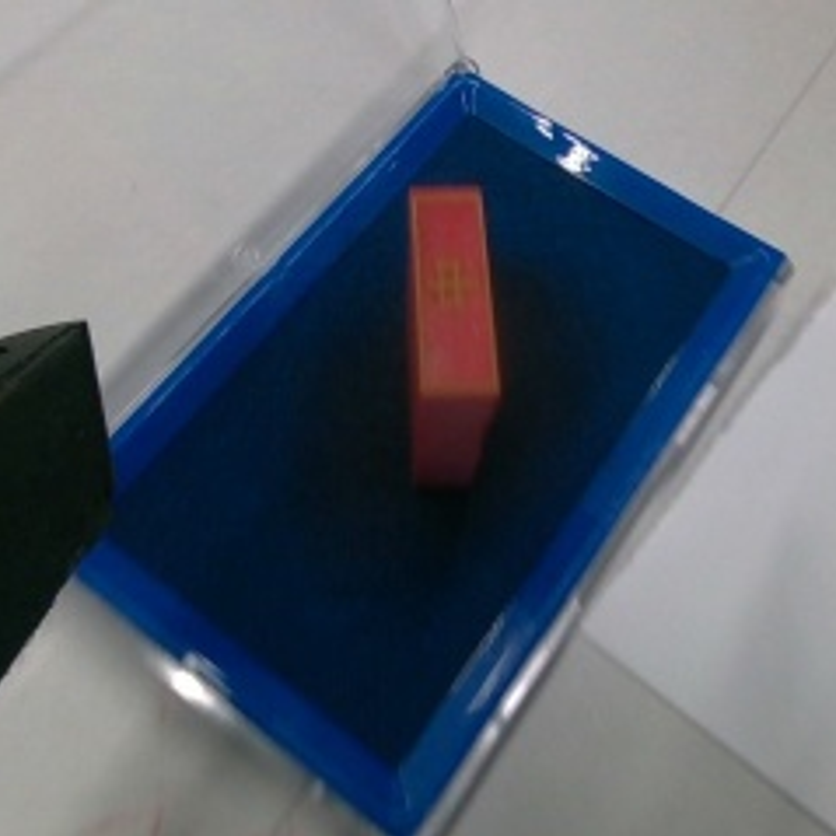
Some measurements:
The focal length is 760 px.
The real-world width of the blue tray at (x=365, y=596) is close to 8 cm.
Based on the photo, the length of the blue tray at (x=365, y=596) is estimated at 13 cm.
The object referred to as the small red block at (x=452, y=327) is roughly 5 cm long.
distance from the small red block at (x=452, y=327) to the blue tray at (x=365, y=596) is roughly 5 cm
